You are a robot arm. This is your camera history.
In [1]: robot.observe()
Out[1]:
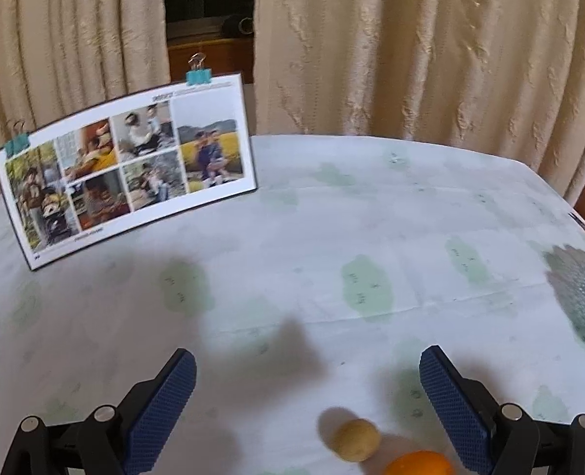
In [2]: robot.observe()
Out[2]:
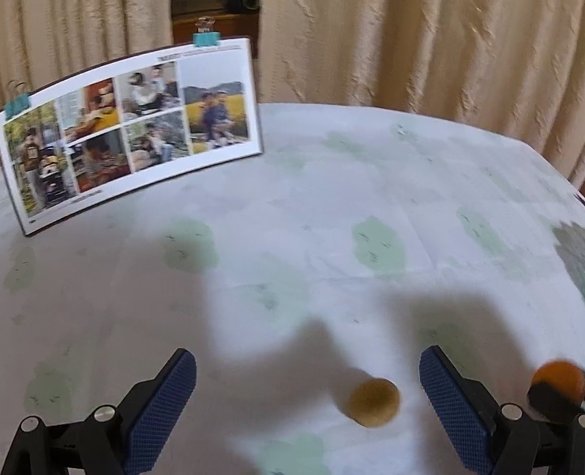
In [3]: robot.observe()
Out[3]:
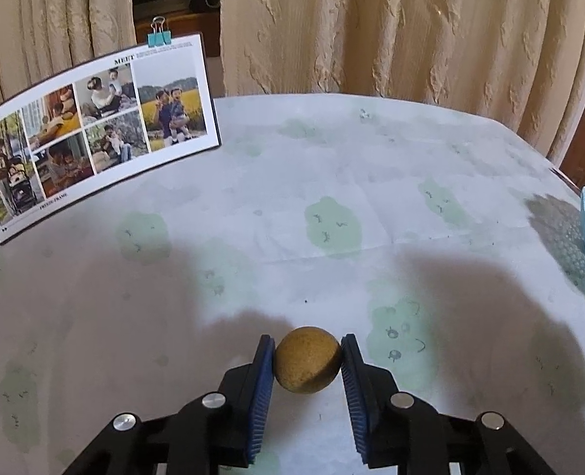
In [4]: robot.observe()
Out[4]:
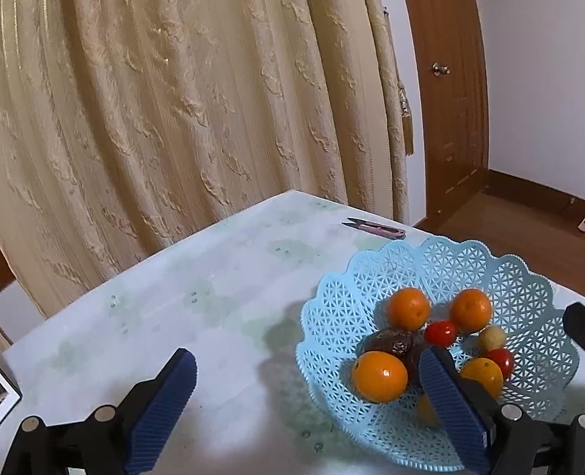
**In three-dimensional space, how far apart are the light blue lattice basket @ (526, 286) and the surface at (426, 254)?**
4.1 inches

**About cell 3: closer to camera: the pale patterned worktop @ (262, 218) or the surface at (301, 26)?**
the pale patterned worktop @ (262, 218)

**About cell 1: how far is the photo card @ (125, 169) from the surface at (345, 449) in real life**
12.4 inches

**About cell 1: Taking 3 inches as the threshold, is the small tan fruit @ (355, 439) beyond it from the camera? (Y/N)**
Y

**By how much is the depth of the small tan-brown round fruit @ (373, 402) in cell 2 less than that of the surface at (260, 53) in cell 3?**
17.1 inches

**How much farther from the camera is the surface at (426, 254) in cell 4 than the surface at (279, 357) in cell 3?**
6.5 inches

